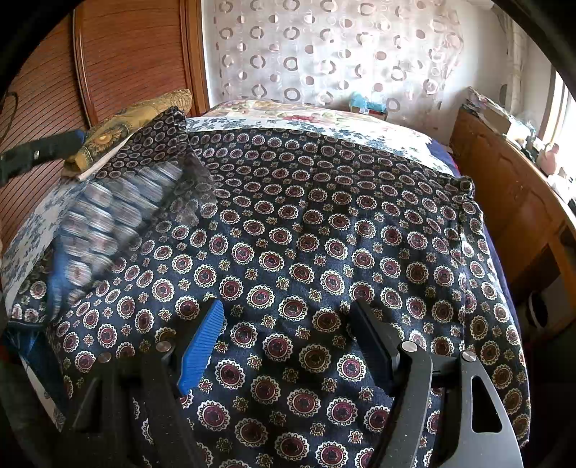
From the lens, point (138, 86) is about 0.64 meters away.
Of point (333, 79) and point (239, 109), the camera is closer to point (239, 109).
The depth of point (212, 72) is 1.53 meters.
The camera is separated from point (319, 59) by 1.31 meters.
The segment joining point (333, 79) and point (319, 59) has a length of 0.21 meters.
